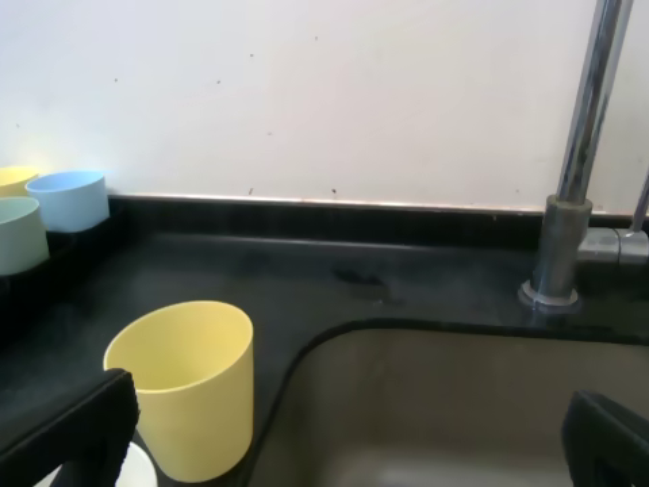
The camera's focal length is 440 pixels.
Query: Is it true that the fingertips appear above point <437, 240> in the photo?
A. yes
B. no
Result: B
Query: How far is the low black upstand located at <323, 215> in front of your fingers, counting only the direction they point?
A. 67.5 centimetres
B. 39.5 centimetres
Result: B
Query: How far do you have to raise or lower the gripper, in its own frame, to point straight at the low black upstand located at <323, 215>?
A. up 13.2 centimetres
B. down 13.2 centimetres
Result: B
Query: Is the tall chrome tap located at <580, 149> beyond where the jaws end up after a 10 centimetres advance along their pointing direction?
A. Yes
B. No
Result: A
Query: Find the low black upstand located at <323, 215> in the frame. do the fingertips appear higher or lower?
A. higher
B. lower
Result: B
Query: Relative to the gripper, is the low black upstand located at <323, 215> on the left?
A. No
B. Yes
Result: B
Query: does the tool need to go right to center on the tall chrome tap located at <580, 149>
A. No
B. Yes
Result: B
